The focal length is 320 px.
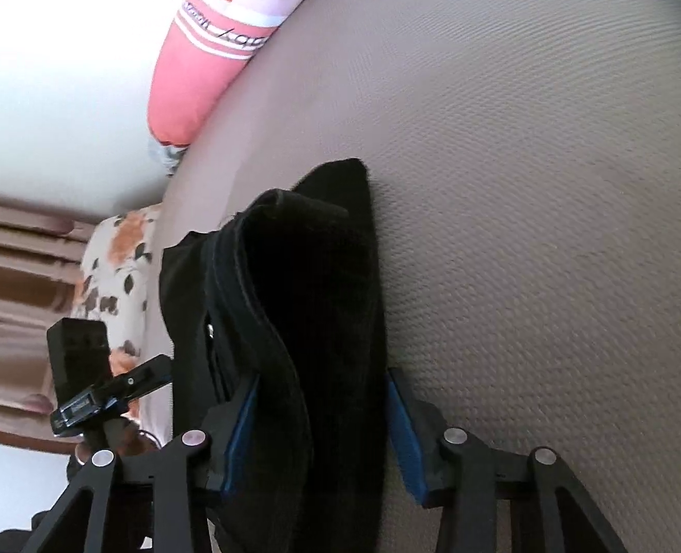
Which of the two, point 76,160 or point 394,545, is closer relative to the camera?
point 394,545

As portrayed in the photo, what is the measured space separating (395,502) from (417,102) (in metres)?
0.175

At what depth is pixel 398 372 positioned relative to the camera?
108 mm

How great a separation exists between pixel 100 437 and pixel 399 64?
0.383 meters

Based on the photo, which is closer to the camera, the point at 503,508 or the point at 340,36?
the point at 503,508

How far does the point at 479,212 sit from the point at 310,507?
0.127m

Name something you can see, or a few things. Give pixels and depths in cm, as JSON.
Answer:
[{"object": "floral pillow", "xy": [116, 264], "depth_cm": 72.3}, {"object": "pants", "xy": [323, 280], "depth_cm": 11.5}]

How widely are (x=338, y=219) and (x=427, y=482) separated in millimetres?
91

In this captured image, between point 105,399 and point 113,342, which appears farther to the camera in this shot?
point 113,342

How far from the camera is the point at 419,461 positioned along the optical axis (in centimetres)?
6.9

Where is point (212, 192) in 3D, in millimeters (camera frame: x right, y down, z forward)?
(-155, -105, 360)

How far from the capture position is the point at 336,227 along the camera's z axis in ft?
0.377

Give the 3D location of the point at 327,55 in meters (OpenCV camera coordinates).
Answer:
(-0.008, -0.179, 0.211)

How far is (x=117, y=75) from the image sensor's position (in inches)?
17.03

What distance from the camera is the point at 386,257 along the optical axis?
133mm

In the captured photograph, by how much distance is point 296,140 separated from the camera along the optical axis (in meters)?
0.217

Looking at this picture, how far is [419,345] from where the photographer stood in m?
0.113

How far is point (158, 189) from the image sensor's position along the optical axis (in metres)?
0.875
